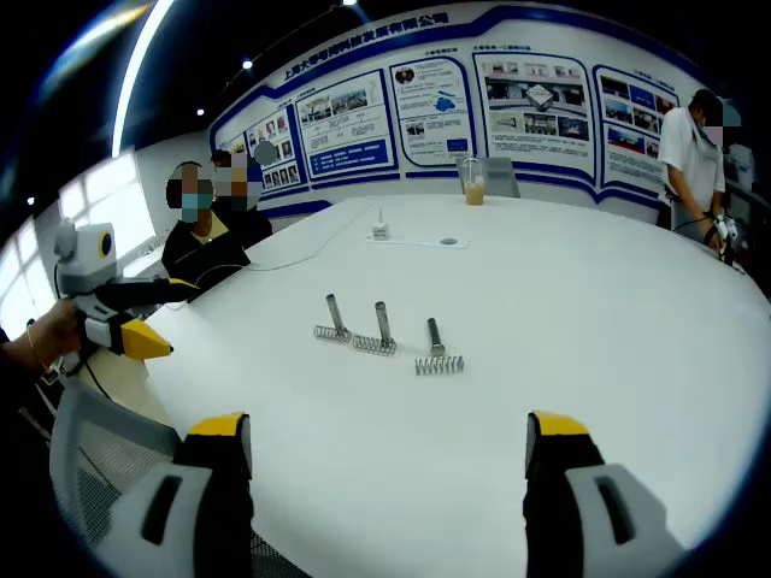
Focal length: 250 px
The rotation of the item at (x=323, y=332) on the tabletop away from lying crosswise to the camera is 18°.
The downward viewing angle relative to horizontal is 30°.
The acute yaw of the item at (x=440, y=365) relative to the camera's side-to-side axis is 10°.
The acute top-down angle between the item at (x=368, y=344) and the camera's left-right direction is 19°.
